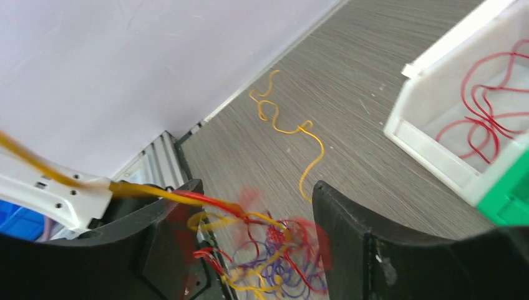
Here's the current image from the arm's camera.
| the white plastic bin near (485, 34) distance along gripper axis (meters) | 0.184 |
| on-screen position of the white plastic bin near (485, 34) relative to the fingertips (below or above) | above |
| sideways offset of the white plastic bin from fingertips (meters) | right 0.232 |
